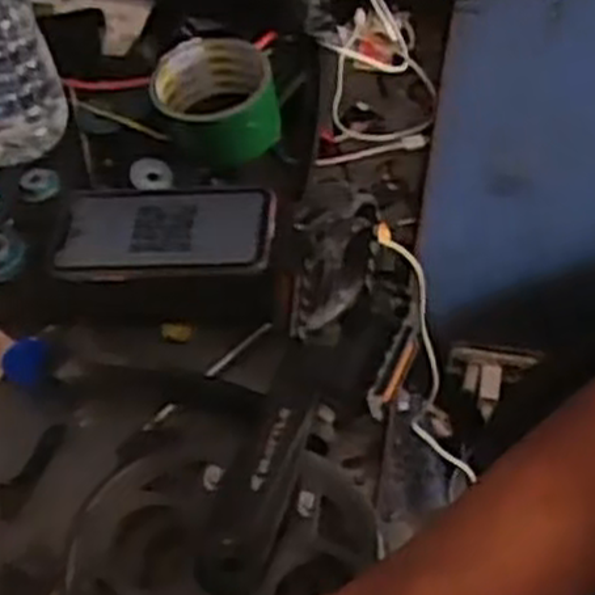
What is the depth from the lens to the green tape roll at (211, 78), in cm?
74.7
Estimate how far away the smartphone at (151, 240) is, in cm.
70.8
